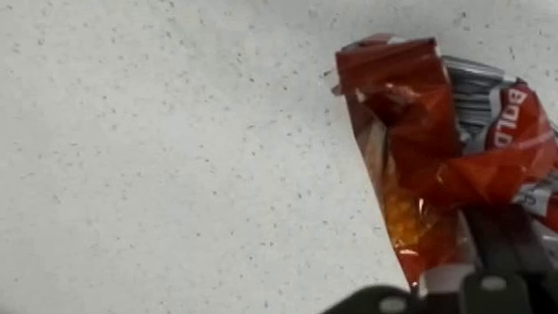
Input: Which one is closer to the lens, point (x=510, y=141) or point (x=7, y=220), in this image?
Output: Point (x=510, y=141).
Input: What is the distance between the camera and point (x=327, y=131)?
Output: About 33.9 cm.
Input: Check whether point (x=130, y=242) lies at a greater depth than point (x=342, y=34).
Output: Yes.
